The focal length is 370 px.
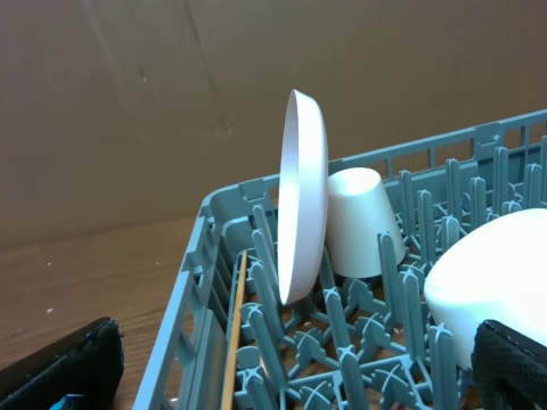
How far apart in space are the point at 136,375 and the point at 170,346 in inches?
6.46

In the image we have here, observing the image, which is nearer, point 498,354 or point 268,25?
point 498,354

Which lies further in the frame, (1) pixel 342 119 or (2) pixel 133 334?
(1) pixel 342 119

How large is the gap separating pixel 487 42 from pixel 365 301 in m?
0.419

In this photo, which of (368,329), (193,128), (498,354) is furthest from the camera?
(193,128)

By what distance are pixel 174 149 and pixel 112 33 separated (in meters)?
0.187

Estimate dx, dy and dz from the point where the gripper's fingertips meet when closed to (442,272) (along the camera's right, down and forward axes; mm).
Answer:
(106, 10, 142)

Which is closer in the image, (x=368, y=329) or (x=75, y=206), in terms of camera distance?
(x=368, y=329)

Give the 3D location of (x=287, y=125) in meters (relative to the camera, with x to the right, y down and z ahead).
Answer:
(0.014, -0.075, 0.351)

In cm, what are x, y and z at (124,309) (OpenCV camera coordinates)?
(-18.1, 12.7, 46.2)

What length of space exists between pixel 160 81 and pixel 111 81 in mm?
76

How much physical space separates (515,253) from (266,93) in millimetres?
433

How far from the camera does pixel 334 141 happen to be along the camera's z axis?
1.919 feet

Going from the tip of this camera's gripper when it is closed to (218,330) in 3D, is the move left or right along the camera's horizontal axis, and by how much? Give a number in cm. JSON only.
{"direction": "left", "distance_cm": 5.3}

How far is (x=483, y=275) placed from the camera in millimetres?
207

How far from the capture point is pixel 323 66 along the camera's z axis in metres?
0.535

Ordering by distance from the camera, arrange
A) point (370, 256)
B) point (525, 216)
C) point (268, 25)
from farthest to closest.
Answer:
point (268, 25), point (370, 256), point (525, 216)

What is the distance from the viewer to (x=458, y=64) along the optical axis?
1.694 feet

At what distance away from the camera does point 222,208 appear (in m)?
0.439

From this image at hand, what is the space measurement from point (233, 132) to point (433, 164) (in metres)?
0.311

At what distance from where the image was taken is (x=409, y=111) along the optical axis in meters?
0.552

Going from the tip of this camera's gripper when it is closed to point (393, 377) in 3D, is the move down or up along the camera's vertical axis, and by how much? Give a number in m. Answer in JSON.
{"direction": "down", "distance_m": 0.083}

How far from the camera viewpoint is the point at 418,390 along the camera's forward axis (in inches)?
9.69

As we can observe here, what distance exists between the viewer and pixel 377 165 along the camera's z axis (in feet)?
1.419

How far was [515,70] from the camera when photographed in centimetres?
51.2

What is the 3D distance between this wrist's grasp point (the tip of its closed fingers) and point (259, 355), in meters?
0.219

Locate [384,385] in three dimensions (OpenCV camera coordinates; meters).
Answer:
(0.076, 0.123, 0.247)
